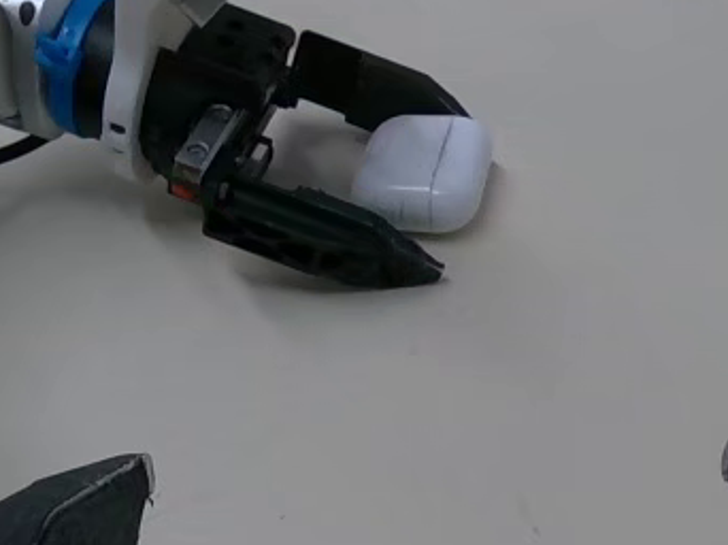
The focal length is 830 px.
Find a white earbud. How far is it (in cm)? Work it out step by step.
Pixel: (424, 171)
Edges: (367, 156), (485, 187)
Size in the image = √((485 - 367)² + (187 - 156)²) = 122 px
Real size ≈ 4.1 cm
Distance from the camera = focal length × real size / size in the image = 830 × 4.1 / 122 = 27.9 cm
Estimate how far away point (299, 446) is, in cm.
23.9
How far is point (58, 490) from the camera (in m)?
0.083
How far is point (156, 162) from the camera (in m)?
0.275
